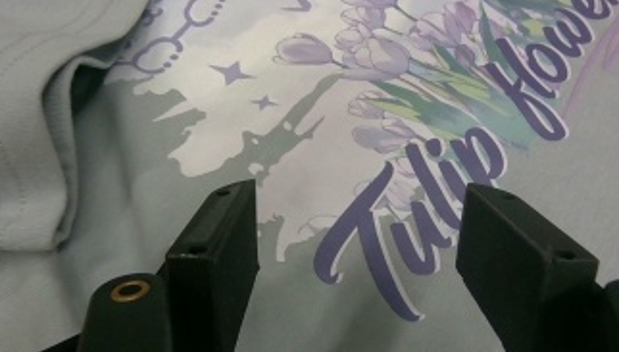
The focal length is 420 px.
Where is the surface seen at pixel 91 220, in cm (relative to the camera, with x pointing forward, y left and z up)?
(13.4, 7.0, -1.4)

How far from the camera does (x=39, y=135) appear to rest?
11.3 centimetres

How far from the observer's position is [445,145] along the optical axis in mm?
149

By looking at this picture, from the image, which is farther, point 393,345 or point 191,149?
point 191,149

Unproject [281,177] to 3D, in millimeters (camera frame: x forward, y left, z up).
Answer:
(142, 9, -1)

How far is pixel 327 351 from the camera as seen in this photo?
0.117 meters

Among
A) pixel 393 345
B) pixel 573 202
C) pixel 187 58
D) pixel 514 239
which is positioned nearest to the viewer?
pixel 514 239

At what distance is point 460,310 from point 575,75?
0.111m

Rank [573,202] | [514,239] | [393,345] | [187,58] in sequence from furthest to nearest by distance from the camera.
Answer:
[187,58], [573,202], [393,345], [514,239]

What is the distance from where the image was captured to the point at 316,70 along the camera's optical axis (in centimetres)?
16.0

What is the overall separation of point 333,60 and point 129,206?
9.2cm

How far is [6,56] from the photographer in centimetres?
12.3

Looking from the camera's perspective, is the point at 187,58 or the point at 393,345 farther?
the point at 187,58

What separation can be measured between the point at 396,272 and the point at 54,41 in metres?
0.131

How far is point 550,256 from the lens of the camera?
0.222 ft

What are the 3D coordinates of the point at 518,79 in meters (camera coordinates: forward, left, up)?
(0.163, -0.083, 0.038)

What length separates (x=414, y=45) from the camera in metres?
0.168

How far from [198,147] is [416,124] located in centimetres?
7.8

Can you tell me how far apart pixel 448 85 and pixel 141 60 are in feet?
0.389

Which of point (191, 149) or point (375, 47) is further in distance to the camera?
point (375, 47)

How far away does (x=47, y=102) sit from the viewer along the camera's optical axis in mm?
119

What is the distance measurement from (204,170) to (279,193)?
0.026 meters

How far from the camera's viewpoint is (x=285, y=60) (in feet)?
0.533
